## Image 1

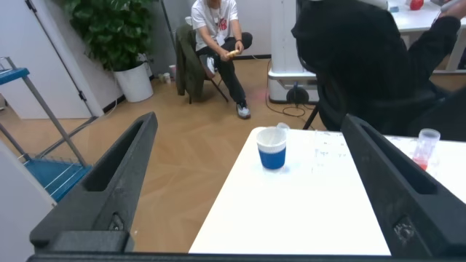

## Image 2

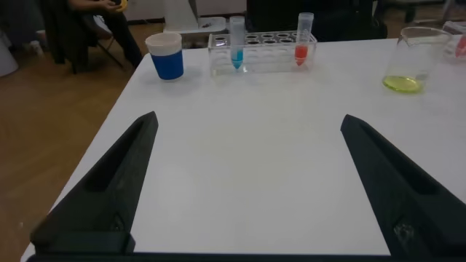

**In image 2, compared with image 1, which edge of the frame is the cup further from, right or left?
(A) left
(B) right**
B

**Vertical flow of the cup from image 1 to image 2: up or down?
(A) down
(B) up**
B

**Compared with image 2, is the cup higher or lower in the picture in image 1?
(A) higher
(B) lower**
B

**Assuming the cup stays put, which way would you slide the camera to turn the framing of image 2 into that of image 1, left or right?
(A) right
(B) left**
B

